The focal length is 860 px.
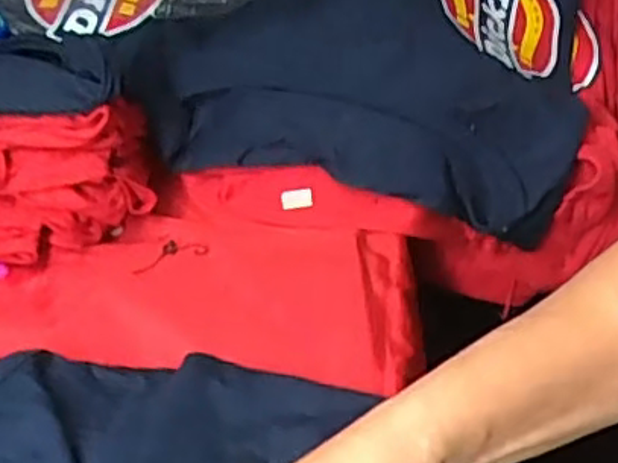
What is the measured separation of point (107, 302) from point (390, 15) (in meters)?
0.334

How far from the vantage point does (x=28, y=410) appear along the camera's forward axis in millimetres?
468

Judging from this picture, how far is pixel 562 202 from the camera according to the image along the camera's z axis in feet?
2.094

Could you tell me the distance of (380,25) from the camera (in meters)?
0.682

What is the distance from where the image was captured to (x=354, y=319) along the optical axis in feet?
1.834

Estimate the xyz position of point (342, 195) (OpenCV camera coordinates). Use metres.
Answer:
(0.025, -0.027, 0.629)

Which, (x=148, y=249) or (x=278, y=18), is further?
(x=278, y=18)

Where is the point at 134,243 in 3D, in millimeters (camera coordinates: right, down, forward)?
(-122, 8, 608)

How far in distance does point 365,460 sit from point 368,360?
0.210 meters

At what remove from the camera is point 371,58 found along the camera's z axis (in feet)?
2.106

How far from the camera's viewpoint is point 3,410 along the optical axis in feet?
1.547

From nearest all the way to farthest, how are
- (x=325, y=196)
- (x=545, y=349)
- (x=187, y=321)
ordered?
1. (x=545, y=349)
2. (x=187, y=321)
3. (x=325, y=196)

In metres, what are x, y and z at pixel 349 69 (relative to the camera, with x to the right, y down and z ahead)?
(0.031, -0.121, 0.636)

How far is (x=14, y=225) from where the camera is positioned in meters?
0.579

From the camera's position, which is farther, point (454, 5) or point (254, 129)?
point (454, 5)

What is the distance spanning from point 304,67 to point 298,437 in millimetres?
286

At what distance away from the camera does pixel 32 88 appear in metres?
0.567

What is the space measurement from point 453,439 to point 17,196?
361mm

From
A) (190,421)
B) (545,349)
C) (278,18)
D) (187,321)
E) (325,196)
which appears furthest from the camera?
(278,18)

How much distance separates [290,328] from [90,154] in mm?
177

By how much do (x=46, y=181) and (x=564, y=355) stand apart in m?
0.368

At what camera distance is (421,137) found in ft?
2.072

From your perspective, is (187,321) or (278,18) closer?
(187,321)
